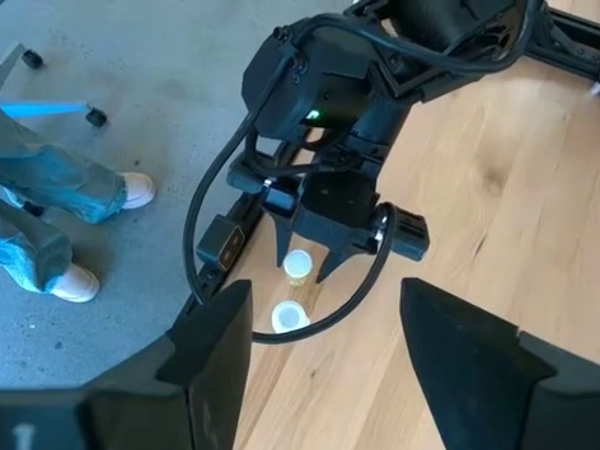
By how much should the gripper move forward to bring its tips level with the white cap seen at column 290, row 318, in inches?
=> Approximately 9 inches.
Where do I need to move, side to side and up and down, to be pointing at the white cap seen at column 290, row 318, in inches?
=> Left 0 inches, down 6 inches.
